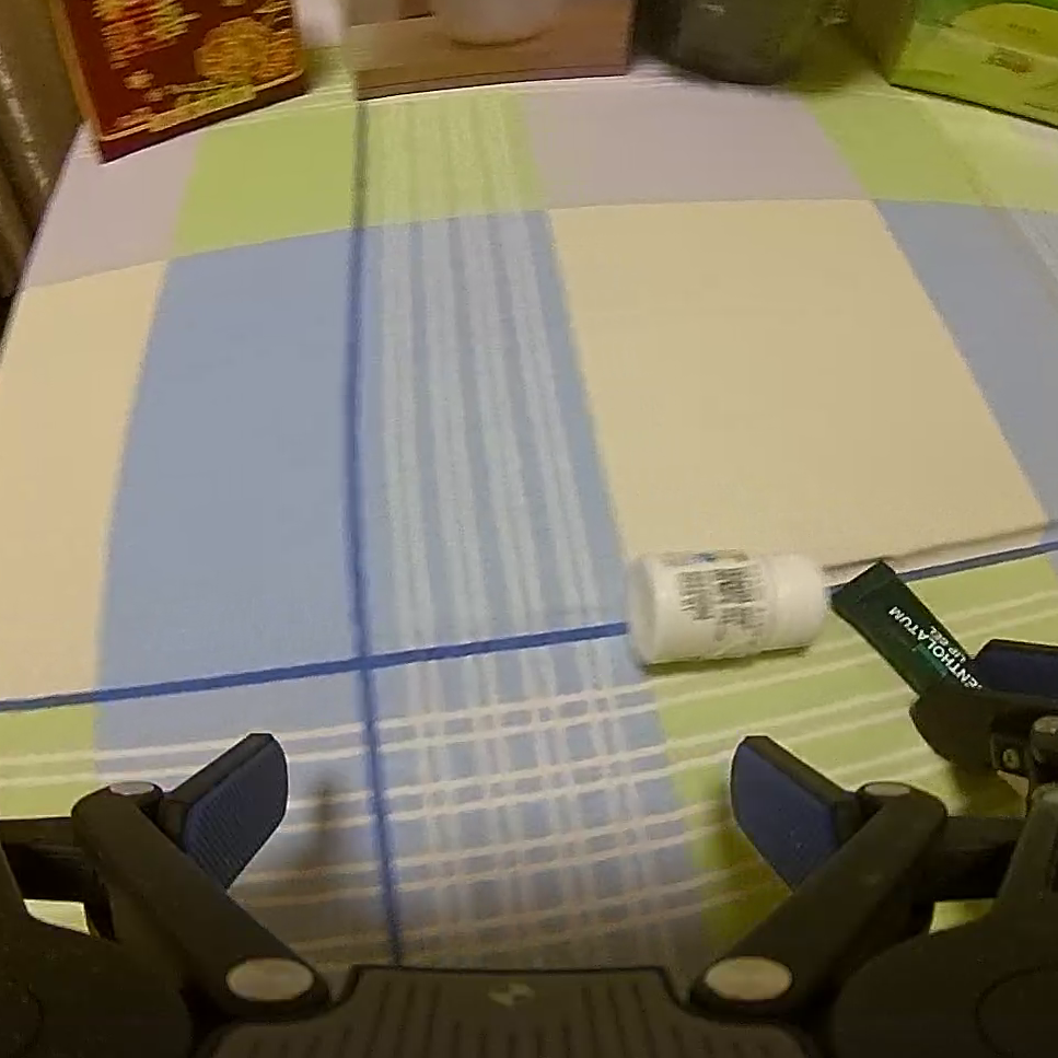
Query: What's the distance to the white bottle from the camera position? Measure in m. Roughly is fine. Number only.
Result: 0.19
Query: I'd like to know the width of the white bottle. Measure in m. Roughly is fine. Number only.
Result: 0.03
